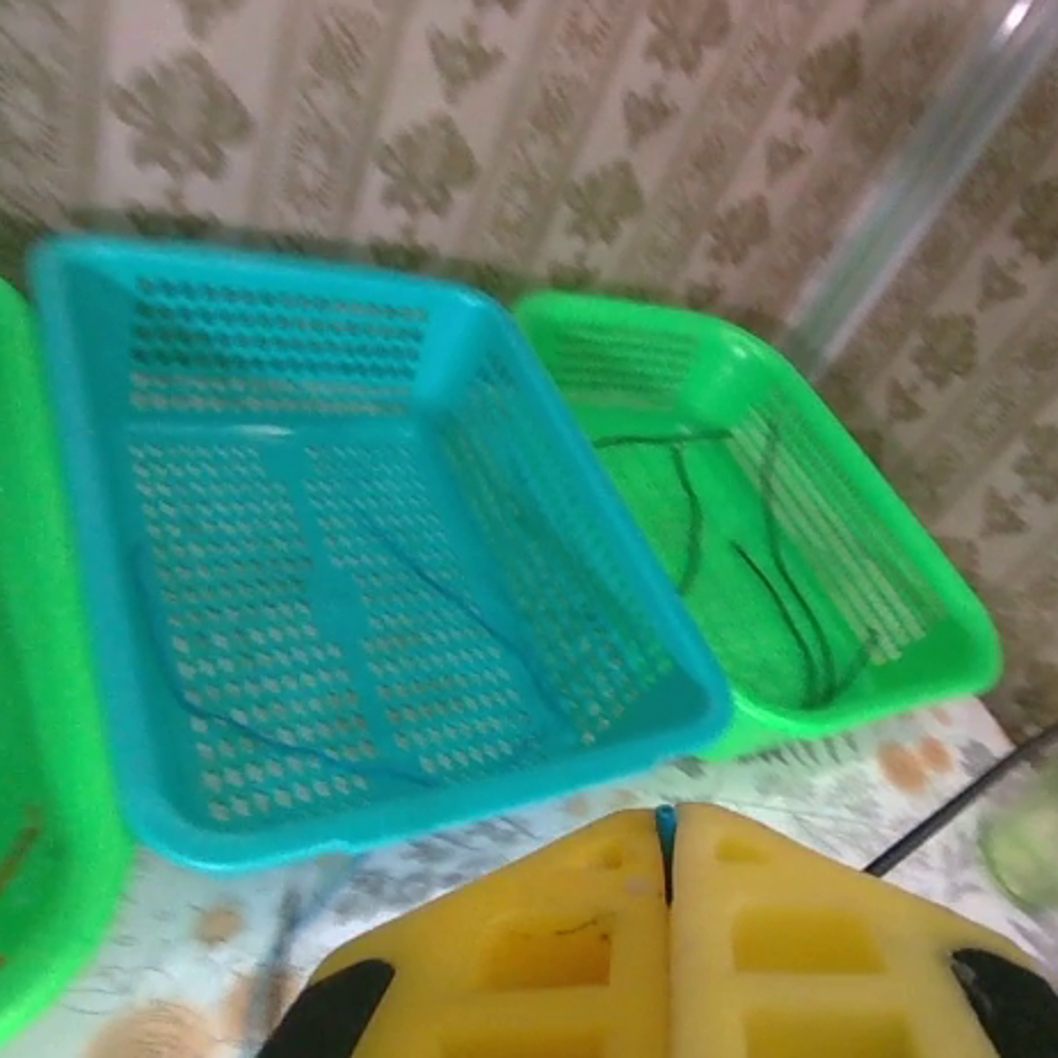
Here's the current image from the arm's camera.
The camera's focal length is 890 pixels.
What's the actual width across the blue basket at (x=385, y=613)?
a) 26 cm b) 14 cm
a)
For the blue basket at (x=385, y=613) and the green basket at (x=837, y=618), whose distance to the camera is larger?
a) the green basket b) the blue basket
a)
